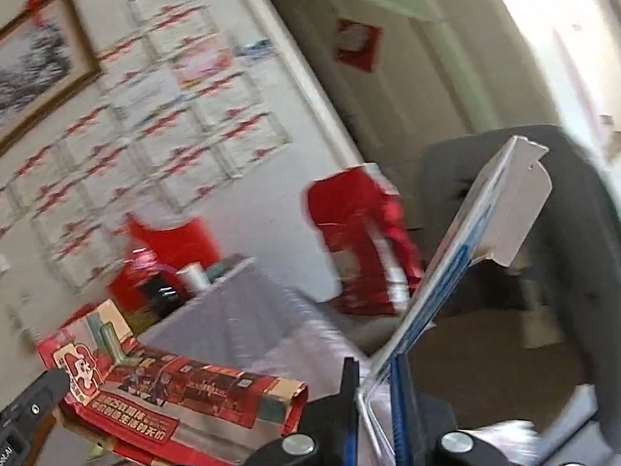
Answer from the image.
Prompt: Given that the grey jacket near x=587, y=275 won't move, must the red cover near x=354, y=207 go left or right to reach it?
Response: Right.

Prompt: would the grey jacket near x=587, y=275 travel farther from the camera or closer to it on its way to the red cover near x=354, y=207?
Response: Farther.

